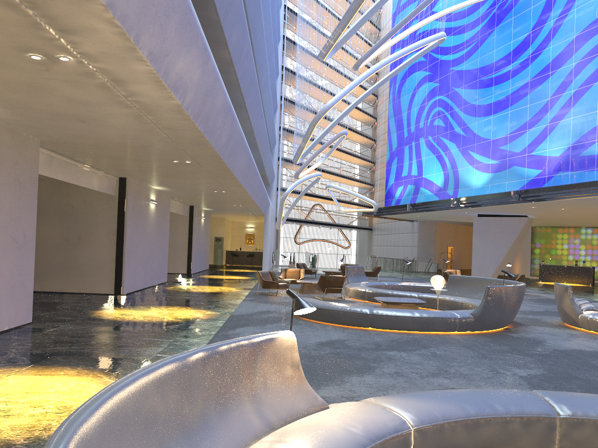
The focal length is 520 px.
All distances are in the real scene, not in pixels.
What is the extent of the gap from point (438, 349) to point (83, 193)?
1122 centimetres

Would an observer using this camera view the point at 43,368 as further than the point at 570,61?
No

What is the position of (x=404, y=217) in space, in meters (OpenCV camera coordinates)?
(8.22, -1.86, 40.38)

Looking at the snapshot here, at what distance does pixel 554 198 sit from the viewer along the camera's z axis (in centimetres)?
2382

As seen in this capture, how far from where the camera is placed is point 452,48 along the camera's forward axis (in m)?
33.3

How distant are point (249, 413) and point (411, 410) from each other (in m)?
1.33

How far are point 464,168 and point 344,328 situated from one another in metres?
23.8

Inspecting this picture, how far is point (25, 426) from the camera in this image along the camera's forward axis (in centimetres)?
445

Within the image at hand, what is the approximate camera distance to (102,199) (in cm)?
1509

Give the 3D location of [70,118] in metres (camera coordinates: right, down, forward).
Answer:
(-3.50, -1.88, 7.93)

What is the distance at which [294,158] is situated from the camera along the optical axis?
27540 mm

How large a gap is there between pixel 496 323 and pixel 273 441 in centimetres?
865

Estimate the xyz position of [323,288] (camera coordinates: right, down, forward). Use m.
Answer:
(0.75, 1.45, 16.07)

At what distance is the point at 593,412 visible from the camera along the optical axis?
4214 mm

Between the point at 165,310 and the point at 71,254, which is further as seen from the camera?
the point at 71,254

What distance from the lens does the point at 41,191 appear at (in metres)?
15.1

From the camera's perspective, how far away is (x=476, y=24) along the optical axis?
102 feet

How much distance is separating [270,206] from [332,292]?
628 inches

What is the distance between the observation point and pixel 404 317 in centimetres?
1021

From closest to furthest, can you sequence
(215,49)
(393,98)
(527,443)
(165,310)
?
(527,443) → (165,310) → (215,49) → (393,98)

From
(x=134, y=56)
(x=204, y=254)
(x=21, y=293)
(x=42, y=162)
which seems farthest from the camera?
(x=204, y=254)

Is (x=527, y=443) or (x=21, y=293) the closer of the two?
(x=527, y=443)

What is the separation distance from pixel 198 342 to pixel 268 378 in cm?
503
